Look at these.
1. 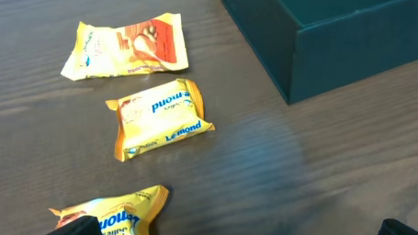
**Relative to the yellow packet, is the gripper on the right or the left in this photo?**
Right

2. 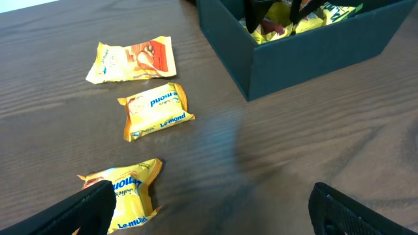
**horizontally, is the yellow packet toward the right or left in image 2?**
Left

